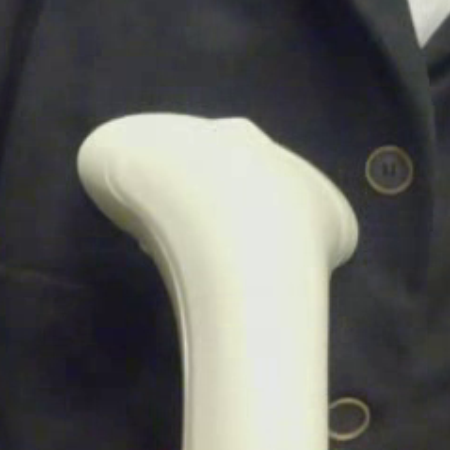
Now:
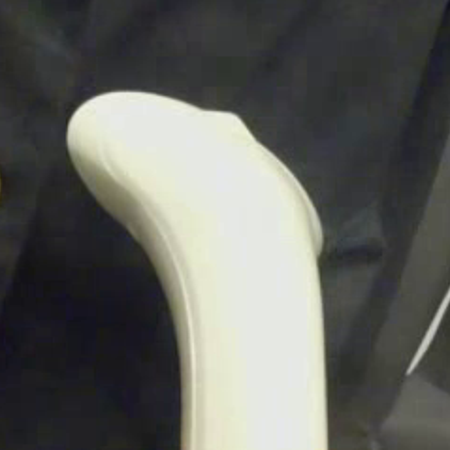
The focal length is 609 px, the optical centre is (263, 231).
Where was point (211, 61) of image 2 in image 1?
out of view
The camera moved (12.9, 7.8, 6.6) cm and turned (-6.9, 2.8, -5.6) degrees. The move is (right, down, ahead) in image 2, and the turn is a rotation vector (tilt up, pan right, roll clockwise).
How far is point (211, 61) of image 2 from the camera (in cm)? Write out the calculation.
In image 1: out of view, so can't triangulate
Depth ≈ 22.5 cm
